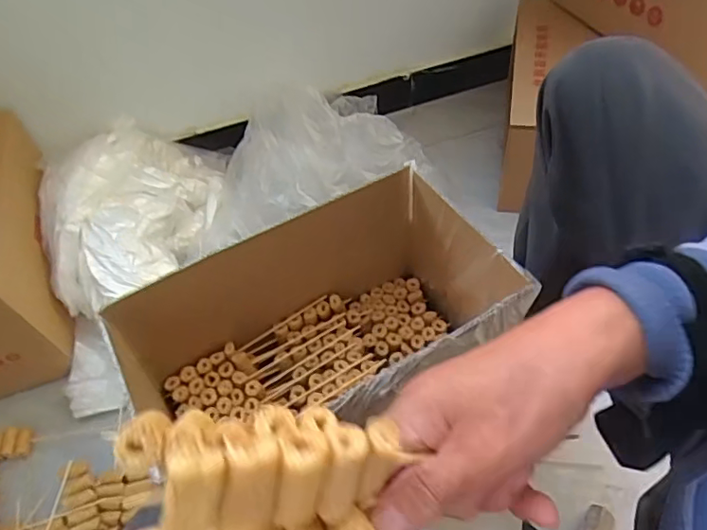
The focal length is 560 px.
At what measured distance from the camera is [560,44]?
3.105 feet

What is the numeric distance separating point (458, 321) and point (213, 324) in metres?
0.308

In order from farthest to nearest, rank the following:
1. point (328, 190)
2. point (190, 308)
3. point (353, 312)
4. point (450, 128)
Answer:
point (450, 128), point (328, 190), point (353, 312), point (190, 308)

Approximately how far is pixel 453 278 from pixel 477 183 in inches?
16.38

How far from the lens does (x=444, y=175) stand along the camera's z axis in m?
0.996

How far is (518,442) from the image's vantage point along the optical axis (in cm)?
23.9

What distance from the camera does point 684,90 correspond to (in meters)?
0.439

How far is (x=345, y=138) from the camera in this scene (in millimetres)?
910

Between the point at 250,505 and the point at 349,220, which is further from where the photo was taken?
the point at 349,220

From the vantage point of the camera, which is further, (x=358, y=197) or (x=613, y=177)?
(x=358, y=197)

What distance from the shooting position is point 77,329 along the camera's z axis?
0.848 metres

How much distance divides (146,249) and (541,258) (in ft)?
1.915

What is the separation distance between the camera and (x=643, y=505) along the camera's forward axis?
360 millimetres

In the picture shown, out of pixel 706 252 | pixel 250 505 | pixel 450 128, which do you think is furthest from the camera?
pixel 450 128

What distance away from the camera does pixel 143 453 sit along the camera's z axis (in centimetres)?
22.3

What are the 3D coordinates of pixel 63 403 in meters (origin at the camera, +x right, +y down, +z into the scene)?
(-0.419, 0.201, 0.816)

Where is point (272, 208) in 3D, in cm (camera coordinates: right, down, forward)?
(-12.7, -8.8, 88.1)

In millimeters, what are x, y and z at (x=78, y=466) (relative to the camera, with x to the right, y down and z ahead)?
(-365, 267, 746)

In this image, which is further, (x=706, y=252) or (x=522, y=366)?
(x=706, y=252)

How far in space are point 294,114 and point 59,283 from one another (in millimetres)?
436

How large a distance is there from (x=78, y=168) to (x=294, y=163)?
1.110 ft

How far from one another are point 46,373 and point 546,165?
0.737 m

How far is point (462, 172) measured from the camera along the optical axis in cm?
103.9
